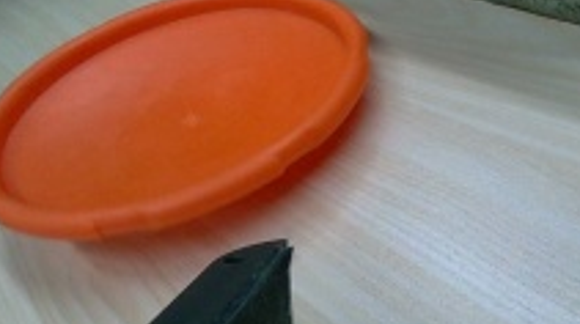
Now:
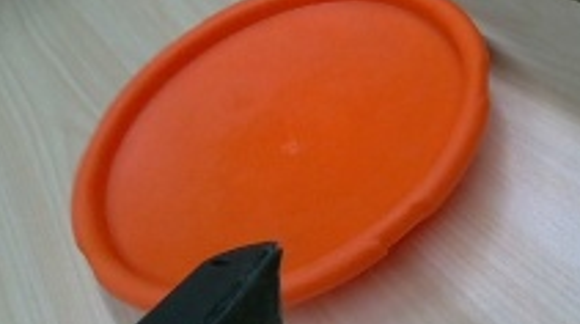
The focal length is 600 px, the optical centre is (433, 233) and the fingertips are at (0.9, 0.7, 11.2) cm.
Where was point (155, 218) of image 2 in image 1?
[55, 176]
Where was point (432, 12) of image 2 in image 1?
[317, 11]
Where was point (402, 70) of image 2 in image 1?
[289, 52]
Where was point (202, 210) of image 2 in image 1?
[100, 167]
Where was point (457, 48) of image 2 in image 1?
[341, 35]
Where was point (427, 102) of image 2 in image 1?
[311, 72]
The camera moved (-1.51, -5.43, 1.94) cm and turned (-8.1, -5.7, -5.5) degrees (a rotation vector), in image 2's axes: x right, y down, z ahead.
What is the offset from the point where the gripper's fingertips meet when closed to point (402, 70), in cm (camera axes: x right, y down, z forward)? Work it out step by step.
Match in image 1: (289, 52)
Lens distortion: small
Corrected for the turn = (289, 52) rotated by (8.1, 5.7, 5.5) degrees = (367, -52)
Parallax in y = -52 - 70 = -122 px
Pixels from centre = -52 - 233 = -285 px
Depth = (focal length * move down - pixels from centre * move ahead) / parallax = (600 * (-5.43) - (-285) * 1.94) / (-122) = (-3258 - (-552.9)) / (-122) = -2705.1 / (-122) = 22.2 cm
Right of the camera = (x - centre x) * depth / focal length = (402 - 433) * 22.2 / 600 = -1.1 cm
Down from the camera = (y - centre y) * depth / focal length = (70 - 233) * 22.2 / 600 = -6.0 cm
From the fingertips = (right, down, depth) - fingertips = (-1.1, -6.0, 22.2) - (0.9, 0.7, 11.2) = (-2.0, -6.7, 11.0) cm
Is that point where the fingertips would close? no
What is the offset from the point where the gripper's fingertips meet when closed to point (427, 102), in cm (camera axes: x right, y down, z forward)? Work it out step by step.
Match in image 1: (311, 72)
Lens distortion: small
Corrected for the turn = (311, 72) rotated by (8.1, 5.7, 5.5) degrees = (388, -29)
Parallax in y = -29 - 102 = -131 px
Pixels from centre = -29 - 233 = -262 px
Depth = (focal length * move down - pixels from centre * move ahead) / parallax = (600 * (-5.43) - (-262) * 1.94) / (-131) = (-3258 - (-508.28)) / (-131) = -2749.72 / (-131) = 21.0 cm
Right of the camera = (x - centre x) * depth / focal length = (427 - 433) * 21.0 / 600 = -0.2 cm
Down from the camera = (y - centre y) * depth / focal length = (102 - 233) * 21.0 / 600 = -4.6 cm
From the fingertips = (right, down, depth) - fingertips = (-0.2, -4.6, 21.0) - (0.9, 0.7, 11.2) = (-1.1, -5.3, 9.8) cm
Is that point where the fingertips would close? no
